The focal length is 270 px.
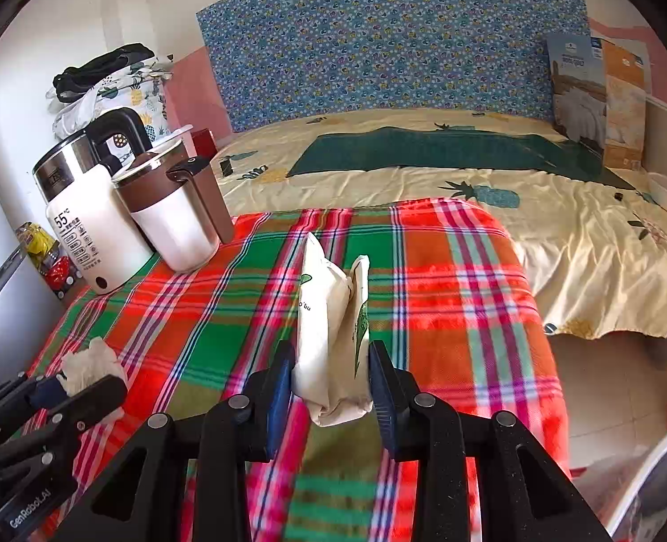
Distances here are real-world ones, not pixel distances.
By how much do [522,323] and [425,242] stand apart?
0.12 meters

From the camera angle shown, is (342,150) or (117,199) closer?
(117,199)

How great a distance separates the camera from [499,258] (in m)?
0.21

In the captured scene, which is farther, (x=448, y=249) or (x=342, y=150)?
(x=342, y=150)

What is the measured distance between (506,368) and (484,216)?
184mm

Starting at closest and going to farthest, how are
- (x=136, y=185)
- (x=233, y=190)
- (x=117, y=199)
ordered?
1. (x=136, y=185)
2. (x=117, y=199)
3. (x=233, y=190)

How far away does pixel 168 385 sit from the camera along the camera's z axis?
0.550 ft

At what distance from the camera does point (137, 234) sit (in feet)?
1.00

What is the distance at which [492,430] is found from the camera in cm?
6.1

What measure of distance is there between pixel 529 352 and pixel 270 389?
0.16 metres

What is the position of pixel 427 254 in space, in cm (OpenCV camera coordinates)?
(8.1, -1.5, 22.8)

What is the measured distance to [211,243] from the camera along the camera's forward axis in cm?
28.6

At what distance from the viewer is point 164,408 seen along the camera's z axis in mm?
152

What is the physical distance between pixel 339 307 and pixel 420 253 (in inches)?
5.13

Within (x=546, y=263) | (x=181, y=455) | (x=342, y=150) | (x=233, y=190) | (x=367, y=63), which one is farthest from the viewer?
(x=367, y=63)

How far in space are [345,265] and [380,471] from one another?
0.17 metres

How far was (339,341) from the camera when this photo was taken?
0.12 metres

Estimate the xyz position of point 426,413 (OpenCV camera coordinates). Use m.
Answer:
(0.028, 0.042, 0.070)

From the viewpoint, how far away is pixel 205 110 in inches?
47.73

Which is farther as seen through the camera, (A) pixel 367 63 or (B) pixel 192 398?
(A) pixel 367 63

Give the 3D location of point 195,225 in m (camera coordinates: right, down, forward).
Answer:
(-0.143, -0.048, 0.258)

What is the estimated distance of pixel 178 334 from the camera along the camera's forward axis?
0.675ft

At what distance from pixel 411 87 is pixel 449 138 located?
456 mm
